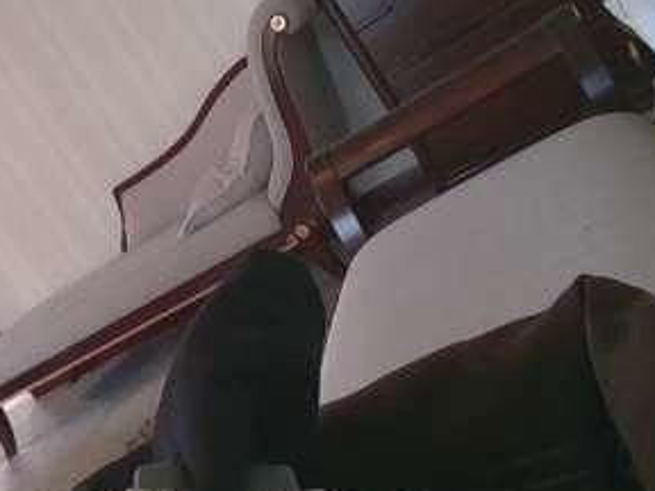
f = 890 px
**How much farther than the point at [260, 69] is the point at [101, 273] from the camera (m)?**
0.68

